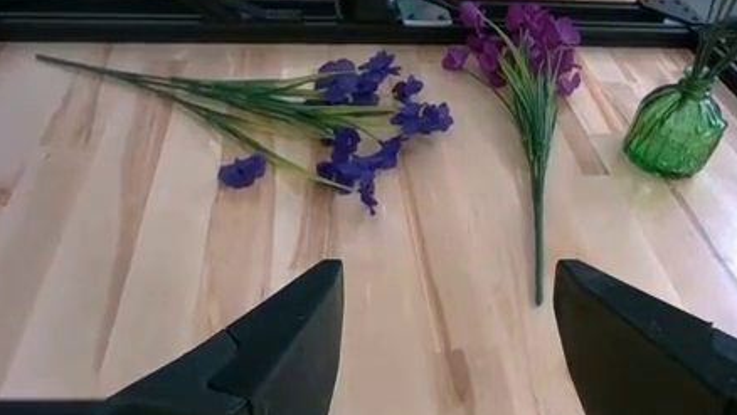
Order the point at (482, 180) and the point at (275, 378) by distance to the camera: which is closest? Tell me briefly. It looks like the point at (275, 378) is nearer.
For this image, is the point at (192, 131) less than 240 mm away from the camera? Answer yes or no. no
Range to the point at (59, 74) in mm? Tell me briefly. I'd estimate 493 mm.
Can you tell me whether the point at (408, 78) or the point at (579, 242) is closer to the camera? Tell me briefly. The point at (579, 242) is in front.
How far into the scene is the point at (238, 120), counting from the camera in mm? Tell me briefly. I'd say 456 mm.
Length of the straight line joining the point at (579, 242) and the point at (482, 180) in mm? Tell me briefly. It comes to 87 mm.
